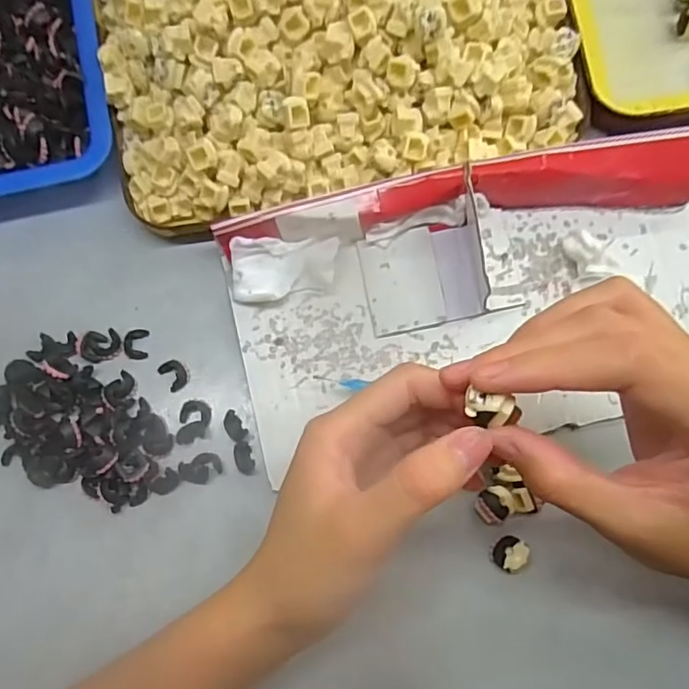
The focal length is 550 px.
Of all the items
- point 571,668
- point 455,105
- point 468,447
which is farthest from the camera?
point 455,105

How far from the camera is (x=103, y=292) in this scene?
0.961ft

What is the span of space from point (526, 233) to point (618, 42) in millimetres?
112

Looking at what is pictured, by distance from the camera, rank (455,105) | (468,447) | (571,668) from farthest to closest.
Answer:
(455,105), (571,668), (468,447)

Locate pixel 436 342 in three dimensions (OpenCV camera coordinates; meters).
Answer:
(0.045, 0.002, 0.289)

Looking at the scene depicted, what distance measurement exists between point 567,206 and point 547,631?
21.3 centimetres

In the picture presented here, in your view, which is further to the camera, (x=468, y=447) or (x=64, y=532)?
(x=64, y=532)

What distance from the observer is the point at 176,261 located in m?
0.298

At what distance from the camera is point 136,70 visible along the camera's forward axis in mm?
293

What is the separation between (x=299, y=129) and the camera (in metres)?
0.281

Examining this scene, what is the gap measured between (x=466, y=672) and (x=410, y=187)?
0.234 meters

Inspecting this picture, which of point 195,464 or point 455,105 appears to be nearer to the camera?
point 195,464

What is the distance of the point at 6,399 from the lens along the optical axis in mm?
270

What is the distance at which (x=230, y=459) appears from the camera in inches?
10.60

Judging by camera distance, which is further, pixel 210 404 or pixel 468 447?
pixel 210 404

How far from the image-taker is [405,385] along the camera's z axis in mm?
211

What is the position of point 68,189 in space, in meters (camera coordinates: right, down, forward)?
(-0.156, -0.084, 0.306)

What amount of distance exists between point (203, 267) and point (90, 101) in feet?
0.330

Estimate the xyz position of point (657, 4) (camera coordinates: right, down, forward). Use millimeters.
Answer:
(158, -171, 336)

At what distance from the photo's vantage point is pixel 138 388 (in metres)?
0.277

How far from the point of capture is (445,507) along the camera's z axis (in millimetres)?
270

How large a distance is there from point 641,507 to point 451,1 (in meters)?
0.246

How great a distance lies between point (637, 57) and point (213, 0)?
0.708 ft
